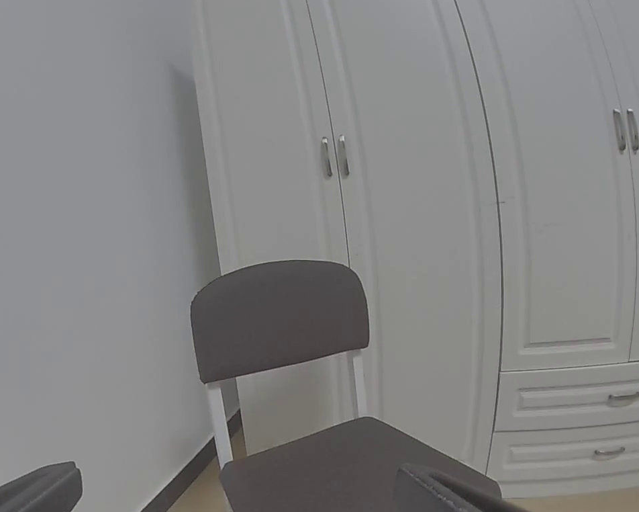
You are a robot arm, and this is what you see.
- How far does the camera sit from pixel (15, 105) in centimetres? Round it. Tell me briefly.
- From the lens, pixel (15, 105) is about 58cm away.
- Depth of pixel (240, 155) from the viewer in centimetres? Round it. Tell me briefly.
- By my estimate, pixel (240, 155) is 100cm from the camera.
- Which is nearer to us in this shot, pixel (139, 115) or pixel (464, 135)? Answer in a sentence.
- Looking at pixel (139, 115) and pixel (464, 135), the camera sits closer to pixel (464, 135).
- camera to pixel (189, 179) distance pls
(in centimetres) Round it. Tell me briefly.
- Looking through the camera, pixel (189, 179) is about 130cm away.
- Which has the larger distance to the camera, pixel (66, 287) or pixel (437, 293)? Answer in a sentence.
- Comparing pixel (66, 287) with pixel (437, 293), the object at greater depth is pixel (437, 293).
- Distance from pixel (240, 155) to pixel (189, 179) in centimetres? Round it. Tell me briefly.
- Between pixel (189, 179) and pixel (240, 155), the distance is 41cm.
